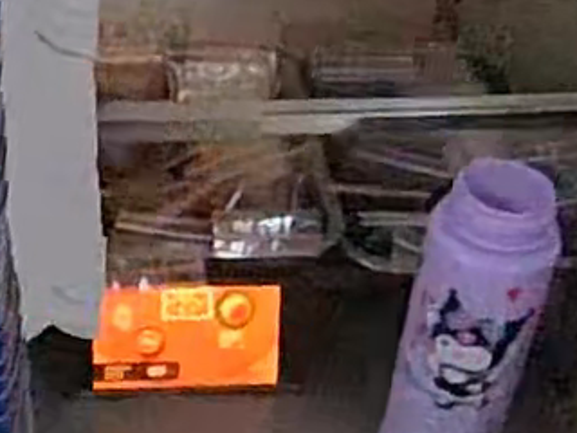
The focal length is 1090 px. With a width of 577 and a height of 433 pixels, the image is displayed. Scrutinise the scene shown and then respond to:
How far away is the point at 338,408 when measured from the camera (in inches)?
28.76

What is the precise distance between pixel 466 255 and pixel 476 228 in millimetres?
15

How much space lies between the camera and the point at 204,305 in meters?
0.707

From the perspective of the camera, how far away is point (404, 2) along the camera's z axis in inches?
32.29

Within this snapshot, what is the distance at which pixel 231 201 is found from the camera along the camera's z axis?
0.733 metres

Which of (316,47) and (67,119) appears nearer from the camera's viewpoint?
(67,119)

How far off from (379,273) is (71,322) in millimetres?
202

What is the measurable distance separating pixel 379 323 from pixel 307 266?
0.060m

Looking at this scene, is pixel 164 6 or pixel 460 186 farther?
pixel 164 6

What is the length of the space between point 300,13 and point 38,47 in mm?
357

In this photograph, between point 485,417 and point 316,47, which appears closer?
point 485,417

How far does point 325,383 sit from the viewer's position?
73.1 centimetres

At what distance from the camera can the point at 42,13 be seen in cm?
51.1

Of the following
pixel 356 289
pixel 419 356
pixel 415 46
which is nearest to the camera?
pixel 419 356

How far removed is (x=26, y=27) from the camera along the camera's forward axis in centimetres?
51.1

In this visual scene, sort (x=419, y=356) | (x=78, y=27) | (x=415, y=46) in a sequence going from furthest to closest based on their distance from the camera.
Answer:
(x=415, y=46), (x=419, y=356), (x=78, y=27)

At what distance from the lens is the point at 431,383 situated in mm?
606

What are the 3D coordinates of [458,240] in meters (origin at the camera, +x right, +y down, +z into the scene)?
(0.088, 0.013, 0.565)

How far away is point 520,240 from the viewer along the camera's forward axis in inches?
22.11

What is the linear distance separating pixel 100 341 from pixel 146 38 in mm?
275

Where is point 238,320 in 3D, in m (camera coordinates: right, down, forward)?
(-0.033, 0.068, 0.714)

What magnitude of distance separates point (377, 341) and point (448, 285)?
0.504 feet

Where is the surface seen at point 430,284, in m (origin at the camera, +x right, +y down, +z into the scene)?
(0.075, 0.036, 0.581)
